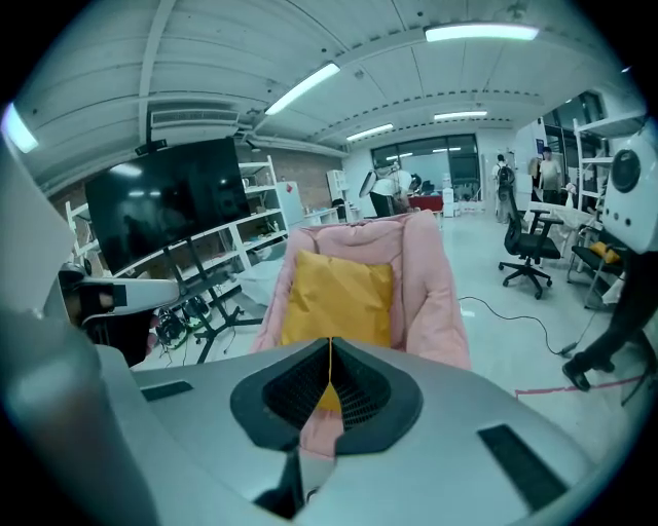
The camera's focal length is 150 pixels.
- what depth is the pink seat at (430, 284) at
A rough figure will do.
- Approx. 0.4 metres.
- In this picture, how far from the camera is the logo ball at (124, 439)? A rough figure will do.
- I don't see a logo ball.
